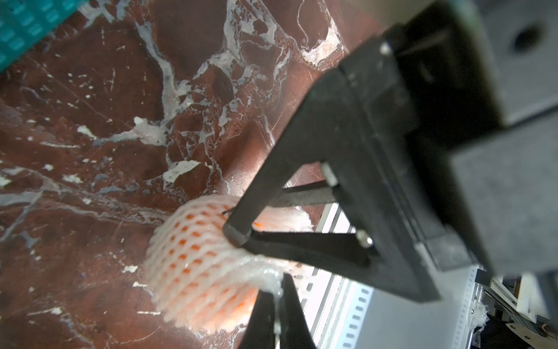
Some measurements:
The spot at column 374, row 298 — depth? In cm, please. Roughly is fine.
28
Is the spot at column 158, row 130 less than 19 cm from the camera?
Yes
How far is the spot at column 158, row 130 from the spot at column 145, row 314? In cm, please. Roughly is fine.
13
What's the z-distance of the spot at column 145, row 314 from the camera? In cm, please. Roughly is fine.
15
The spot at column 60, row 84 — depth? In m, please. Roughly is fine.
0.12
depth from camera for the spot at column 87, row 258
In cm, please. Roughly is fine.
13
